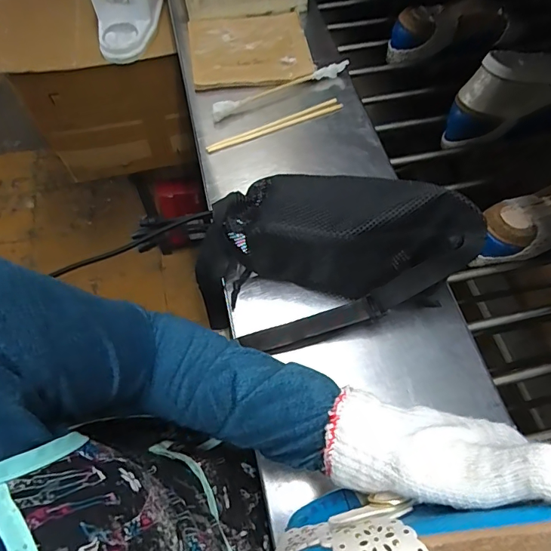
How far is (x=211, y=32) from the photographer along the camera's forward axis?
27.03 inches

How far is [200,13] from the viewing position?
0.686m

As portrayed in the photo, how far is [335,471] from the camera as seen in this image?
251 mm

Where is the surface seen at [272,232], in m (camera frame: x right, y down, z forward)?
(-0.003, -0.039, 0.399)

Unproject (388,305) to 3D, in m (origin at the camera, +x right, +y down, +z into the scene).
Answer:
(0.109, 0.029, 0.415)

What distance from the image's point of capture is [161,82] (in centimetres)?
83.5

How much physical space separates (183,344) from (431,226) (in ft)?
0.858

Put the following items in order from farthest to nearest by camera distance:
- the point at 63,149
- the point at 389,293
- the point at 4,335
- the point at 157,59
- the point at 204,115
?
1. the point at 63,149
2. the point at 157,59
3. the point at 204,115
4. the point at 389,293
5. the point at 4,335

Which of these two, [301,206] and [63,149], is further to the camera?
[63,149]

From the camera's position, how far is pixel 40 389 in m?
0.189

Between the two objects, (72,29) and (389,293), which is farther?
(72,29)

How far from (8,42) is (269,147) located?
960mm

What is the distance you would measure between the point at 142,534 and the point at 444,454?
0.152 m

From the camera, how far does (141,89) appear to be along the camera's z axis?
33.46 inches

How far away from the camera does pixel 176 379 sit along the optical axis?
312mm

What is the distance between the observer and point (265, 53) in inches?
25.42

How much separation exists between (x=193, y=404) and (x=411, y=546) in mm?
168

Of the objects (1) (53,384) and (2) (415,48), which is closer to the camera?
(1) (53,384)

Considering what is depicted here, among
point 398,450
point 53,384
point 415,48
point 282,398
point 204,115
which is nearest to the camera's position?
point 53,384

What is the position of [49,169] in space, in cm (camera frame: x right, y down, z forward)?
(-84.9, -39.8, 162.2)

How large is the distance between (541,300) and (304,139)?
871mm

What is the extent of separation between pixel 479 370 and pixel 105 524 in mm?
364

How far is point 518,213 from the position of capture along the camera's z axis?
50.2 centimetres
